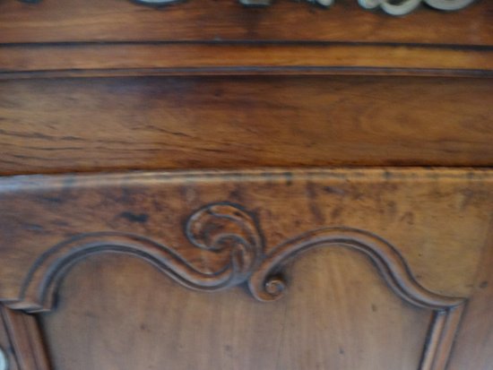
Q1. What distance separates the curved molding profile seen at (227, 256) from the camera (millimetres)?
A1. 564

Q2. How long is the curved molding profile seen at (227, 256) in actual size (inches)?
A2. 13.5

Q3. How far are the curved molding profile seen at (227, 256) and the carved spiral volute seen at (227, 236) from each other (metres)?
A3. 0.019

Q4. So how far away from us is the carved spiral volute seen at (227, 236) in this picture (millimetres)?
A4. 555

